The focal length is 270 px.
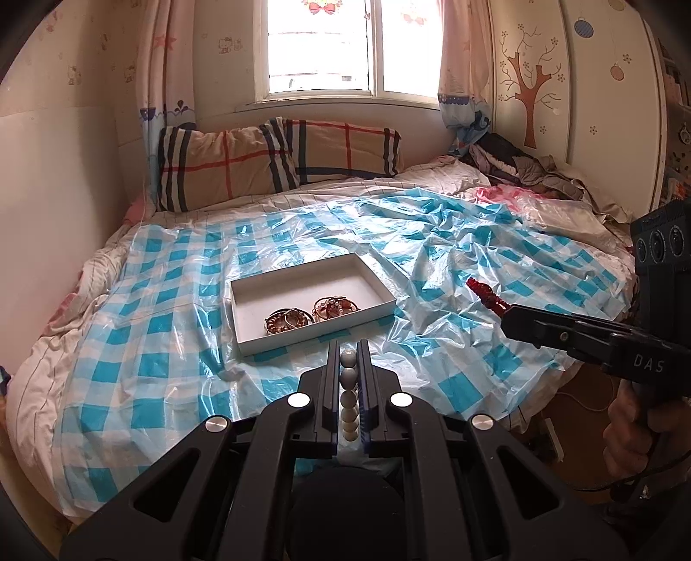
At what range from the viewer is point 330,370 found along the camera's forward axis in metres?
0.099

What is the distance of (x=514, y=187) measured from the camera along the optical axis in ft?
3.688

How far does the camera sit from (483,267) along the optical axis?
57.9 centimetres

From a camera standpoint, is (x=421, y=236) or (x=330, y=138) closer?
(x=421, y=236)

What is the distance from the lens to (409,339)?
17.12 inches

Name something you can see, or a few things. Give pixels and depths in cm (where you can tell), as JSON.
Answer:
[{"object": "plastic sheet", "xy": [454, 242], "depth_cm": 71.6}, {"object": "white shallow box", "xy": [246, 324], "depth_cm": 47.4}, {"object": "red braided cord bracelet", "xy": [486, 294]}]

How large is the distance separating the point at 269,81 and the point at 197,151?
64.5cm

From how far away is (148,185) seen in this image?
2.920 ft

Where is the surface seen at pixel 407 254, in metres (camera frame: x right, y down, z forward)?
(0.152, -0.065, 0.626)

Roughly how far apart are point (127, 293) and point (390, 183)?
105.5cm

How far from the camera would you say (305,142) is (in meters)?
1.102

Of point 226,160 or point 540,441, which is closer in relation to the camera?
point 540,441

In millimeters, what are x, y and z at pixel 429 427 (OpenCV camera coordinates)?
(25, 43, 66)

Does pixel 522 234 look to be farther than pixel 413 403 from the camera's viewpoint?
Yes

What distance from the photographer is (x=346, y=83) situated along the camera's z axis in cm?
127.8

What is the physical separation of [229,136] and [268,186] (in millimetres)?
312

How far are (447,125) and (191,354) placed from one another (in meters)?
1.703

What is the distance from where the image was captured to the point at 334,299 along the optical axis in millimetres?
510
